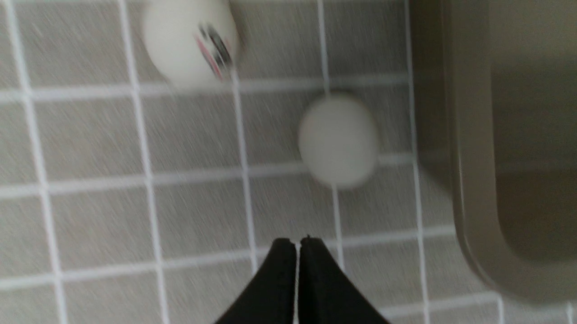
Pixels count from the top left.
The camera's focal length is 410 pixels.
**Question:** How far back from the lens is pixel (x=335, y=72)? Round it.
**Answer:** 9 inches

**Question:** How much further from the camera does pixel (x=362, y=58) appear to be than pixel (x=544, y=299)? Round it.
**Answer:** 3 inches

**Question:** Do you think pixel (x=168, y=254) or pixel (x=542, y=262) is closer to the camera?
**Answer:** Pixel (x=542, y=262)

**Question:** Give the depth of pixel (x=458, y=158) relative to the camera. Round it.
**Answer:** 6 inches

**Question:** What's the distance to pixel (x=496, y=212) from the camera position? Round it.
**Answer:** 6 inches

**Question:** Compute the norm of the vector from pixel (x=542, y=262) to pixel (x=335, y=72). Round it.
**Answer:** 5 inches

